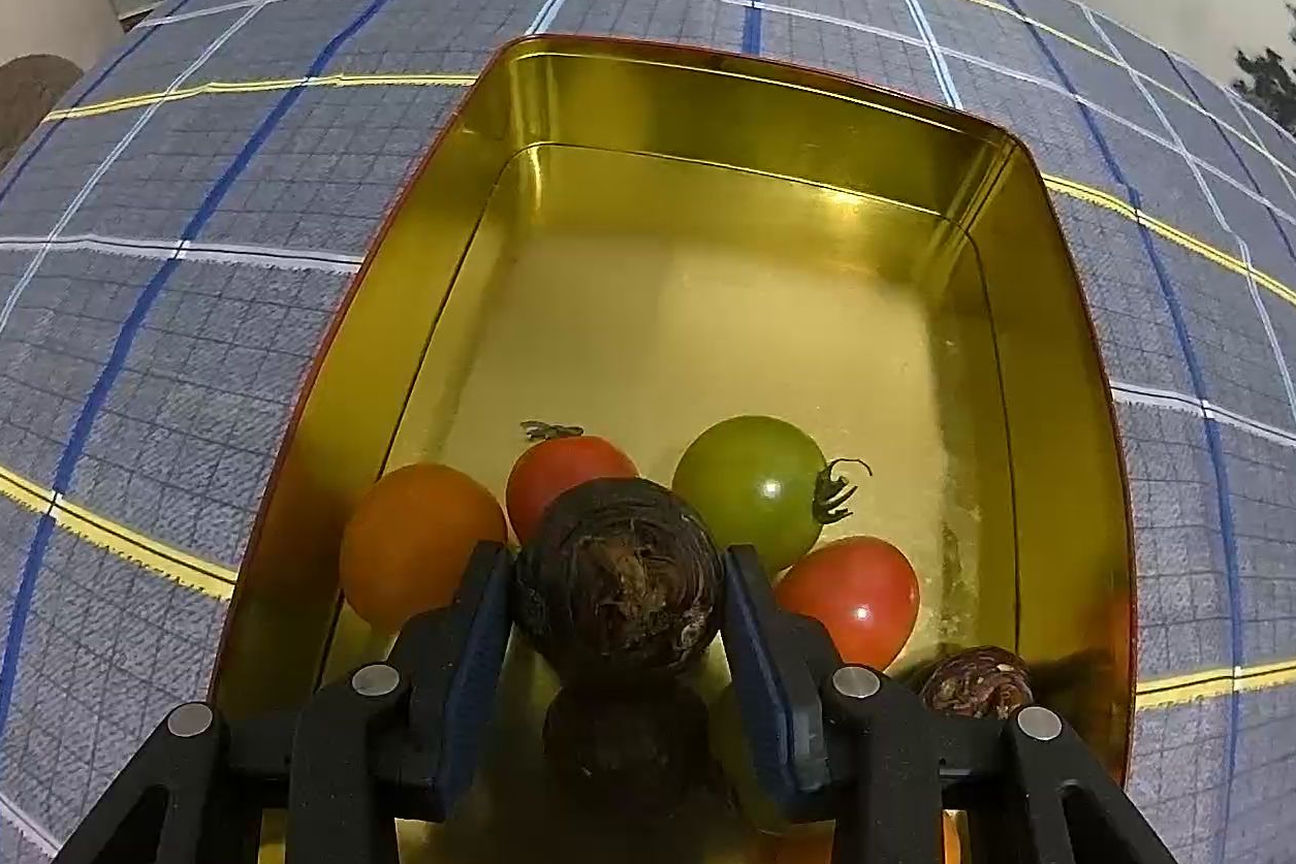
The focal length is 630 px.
object width the round dark-brown wrinkled fruit seen at (x=618, y=573):
3.5 centimeters
the dark brown round fruit seen at (x=623, y=750) depth value:
10.3 centimeters
